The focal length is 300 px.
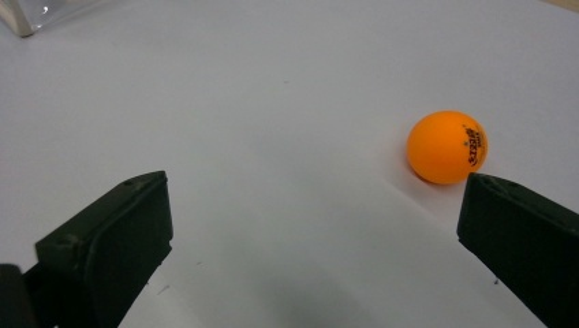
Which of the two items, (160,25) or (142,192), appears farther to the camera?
(160,25)

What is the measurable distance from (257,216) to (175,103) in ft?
0.339

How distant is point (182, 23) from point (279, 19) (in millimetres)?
84

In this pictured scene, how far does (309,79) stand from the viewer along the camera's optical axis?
21.8 cm

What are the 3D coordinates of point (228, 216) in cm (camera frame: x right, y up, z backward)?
(-3.3, -2.9, -16.1)

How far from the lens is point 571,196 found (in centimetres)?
16.8

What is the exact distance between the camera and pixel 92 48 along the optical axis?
0.776 feet

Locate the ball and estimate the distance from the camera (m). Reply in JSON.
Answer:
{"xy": [448, 146], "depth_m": 0.147}

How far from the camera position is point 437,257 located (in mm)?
150

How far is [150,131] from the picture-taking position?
0.628 feet

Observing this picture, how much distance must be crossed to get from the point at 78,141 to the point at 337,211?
16.7 cm

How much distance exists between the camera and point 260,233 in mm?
156

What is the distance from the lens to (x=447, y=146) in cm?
14.7

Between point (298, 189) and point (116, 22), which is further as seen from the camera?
point (116, 22)

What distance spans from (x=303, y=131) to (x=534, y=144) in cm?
14.7

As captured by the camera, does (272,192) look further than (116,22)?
No

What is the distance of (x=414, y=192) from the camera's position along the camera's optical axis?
0.169 m

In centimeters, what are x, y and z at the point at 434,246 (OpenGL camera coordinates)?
(7.5, -4.3, -15.2)
